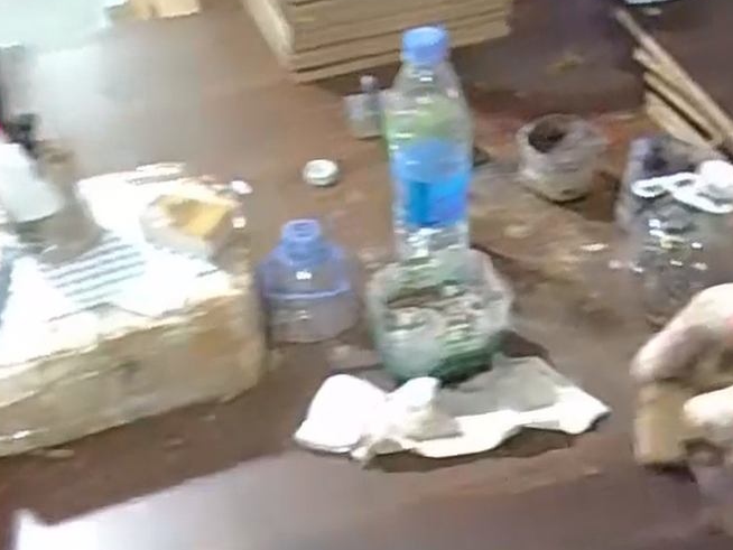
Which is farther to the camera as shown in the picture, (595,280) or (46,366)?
(595,280)

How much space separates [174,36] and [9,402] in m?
1.04

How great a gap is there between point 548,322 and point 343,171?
0.27 metres

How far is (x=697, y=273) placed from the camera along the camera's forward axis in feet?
2.19

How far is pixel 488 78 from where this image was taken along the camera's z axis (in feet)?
3.49

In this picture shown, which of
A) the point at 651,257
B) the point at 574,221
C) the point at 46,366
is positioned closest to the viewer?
the point at 46,366

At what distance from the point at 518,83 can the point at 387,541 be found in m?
0.63

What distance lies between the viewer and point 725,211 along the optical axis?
25.08 inches

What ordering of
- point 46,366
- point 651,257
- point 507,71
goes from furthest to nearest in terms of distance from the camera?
point 507,71 → point 651,257 → point 46,366

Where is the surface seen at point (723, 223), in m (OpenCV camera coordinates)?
(0.273, -0.039, 0.653)

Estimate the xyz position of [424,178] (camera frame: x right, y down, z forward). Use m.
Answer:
(0.048, -0.080, 0.713)

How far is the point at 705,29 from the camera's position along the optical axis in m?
0.99

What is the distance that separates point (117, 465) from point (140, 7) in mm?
2017

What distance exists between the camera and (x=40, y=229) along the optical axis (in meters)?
0.64

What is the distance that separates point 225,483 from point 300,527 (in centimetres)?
6.3

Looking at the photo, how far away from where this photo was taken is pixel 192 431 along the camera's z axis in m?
0.66

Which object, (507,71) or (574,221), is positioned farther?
(507,71)

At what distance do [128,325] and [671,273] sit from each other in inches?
16.23

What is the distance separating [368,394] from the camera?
0.64 metres

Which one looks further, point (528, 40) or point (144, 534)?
point (528, 40)

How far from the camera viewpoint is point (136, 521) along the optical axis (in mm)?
599

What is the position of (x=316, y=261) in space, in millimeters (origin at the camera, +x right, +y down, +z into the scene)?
(-41, -11, 692)

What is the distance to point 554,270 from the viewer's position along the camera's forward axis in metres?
0.75
